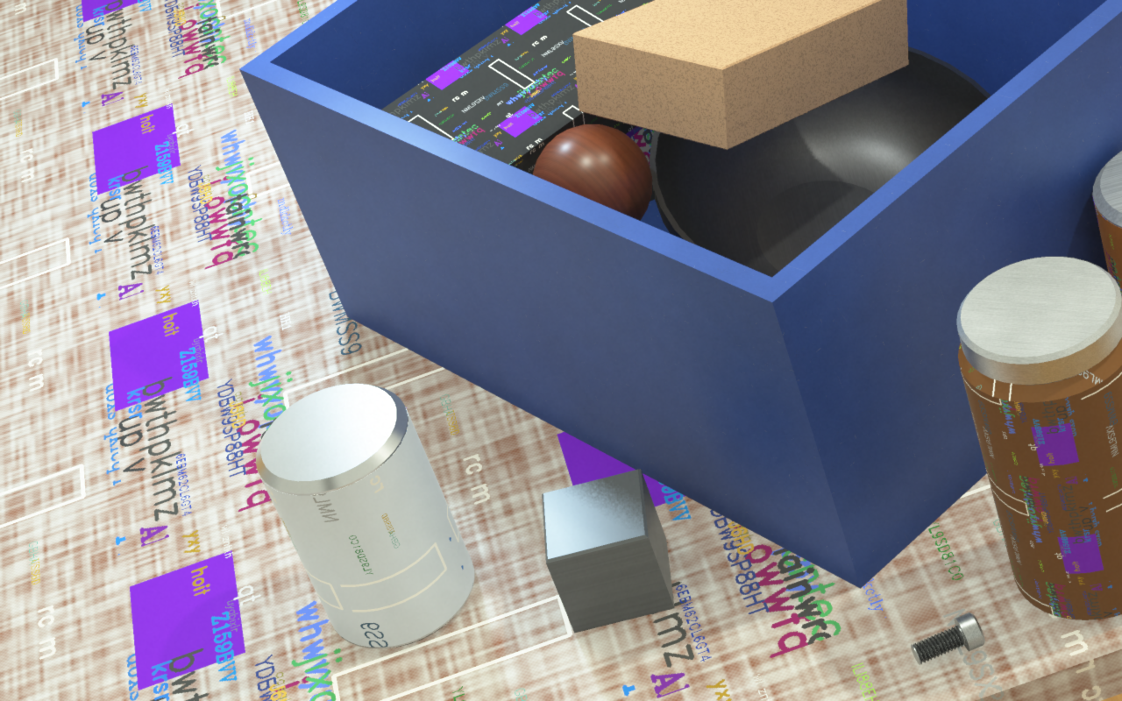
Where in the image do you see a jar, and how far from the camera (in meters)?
(1051, 426), 1.064 meters

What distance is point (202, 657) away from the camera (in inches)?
50.79

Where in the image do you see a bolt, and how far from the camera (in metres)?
[950, 639], 1.141 metres

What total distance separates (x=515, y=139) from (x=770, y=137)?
0.473 ft

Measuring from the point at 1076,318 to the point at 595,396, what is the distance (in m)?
0.299

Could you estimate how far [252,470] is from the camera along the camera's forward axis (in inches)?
54.86

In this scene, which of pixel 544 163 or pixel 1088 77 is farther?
pixel 544 163

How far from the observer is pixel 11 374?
5.018ft

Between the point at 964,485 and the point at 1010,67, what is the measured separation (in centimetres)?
26.4

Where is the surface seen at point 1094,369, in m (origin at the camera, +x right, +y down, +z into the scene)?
(0.213, 0.008, 1.057)

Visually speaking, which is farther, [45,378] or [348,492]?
[45,378]

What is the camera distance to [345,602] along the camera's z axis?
1236mm

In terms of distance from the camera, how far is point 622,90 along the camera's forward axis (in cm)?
128.6

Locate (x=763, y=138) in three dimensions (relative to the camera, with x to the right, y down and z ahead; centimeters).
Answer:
(10.7, -11.2, 140.2)

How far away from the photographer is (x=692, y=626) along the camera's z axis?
120.9 centimetres

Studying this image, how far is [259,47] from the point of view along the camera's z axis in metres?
1.743

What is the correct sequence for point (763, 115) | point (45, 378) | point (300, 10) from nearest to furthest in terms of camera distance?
point (763, 115) → point (45, 378) → point (300, 10)

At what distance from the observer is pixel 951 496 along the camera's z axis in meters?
1.218

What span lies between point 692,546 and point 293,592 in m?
0.205
